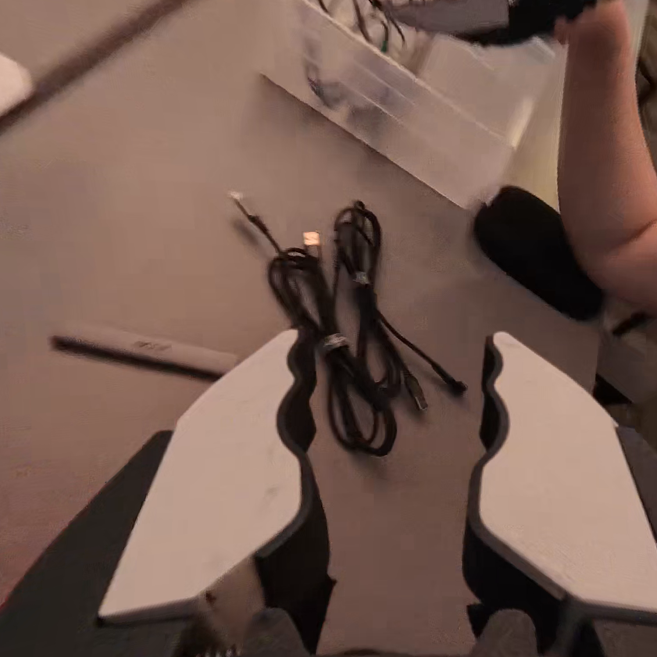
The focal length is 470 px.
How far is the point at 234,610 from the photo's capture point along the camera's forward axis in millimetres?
64

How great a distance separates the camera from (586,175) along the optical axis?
0.46m

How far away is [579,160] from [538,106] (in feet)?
0.95

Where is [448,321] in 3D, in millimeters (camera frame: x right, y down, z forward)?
(126, -5, 459)

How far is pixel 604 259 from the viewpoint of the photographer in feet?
1.62

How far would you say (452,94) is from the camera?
0.63 metres

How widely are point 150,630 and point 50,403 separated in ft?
1.05

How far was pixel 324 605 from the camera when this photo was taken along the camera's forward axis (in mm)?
315

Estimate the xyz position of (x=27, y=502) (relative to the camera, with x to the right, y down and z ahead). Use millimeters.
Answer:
(-178, 108, 311)

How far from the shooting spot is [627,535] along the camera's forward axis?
62 millimetres

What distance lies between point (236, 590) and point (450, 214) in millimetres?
516

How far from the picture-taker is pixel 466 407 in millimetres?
418

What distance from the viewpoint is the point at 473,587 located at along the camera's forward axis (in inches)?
2.80

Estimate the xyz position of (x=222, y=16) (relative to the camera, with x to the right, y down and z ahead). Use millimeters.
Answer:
(-104, -336, 569)

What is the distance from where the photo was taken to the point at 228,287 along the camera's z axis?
415 millimetres
